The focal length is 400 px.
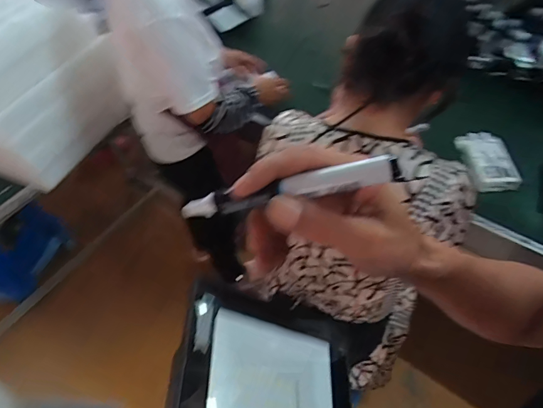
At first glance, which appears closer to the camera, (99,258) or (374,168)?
(374,168)

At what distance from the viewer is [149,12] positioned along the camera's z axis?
0.830 meters

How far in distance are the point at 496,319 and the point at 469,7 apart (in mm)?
1450

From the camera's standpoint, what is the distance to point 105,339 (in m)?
2.457

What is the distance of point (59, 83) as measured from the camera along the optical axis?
1009 mm

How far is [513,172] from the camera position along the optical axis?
40.50 inches

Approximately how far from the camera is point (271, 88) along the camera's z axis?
3.893 feet

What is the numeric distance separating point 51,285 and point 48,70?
147.3cm

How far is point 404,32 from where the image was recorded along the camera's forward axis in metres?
0.685

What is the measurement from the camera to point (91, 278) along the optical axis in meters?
2.269

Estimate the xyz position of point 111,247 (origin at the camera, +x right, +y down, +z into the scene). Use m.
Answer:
(-0.872, 0.238, 2.197)

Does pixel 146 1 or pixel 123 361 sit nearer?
pixel 146 1

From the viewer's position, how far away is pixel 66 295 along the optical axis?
224.6cm

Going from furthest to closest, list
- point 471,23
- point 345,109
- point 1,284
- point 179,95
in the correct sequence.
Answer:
1. point 1,284
2. point 471,23
3. point 179,95
4. point 345,109

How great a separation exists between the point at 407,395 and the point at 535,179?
0.913 m

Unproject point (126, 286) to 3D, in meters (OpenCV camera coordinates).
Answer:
(-0.859, 0.488, 2.381)

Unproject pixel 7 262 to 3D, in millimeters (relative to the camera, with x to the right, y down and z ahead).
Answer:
(-1054, 232, 1607)

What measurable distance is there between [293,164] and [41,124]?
3.395 feet

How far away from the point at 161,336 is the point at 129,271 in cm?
55.7

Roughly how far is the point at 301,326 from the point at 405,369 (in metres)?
0.825

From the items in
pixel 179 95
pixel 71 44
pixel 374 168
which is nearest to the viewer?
pixel 374 168

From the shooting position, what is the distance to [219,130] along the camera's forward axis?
1.033m

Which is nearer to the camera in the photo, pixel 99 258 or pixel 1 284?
pixel 1 284
